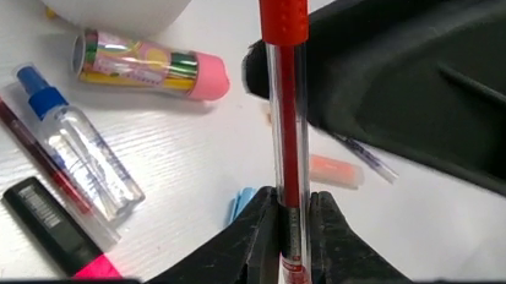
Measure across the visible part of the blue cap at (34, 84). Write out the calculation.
Real size ≈ 3.7 cm
Edge pixels: (21, 67), (51, 108)
Apparent size = √((51 - 21)² + (108 - 67)²) = 51 px
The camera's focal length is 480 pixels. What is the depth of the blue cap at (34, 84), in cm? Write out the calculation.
Distance = focal length × real size / apparent size = 480 × 3.7 / 51 = 34.8 cm
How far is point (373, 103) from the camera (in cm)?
10.5
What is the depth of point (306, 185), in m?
0.127
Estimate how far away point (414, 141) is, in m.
0.116
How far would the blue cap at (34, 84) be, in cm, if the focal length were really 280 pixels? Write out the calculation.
Distance = focal length × real size / apparent size = 280 × 3.7 / 51 = 20.3 cm
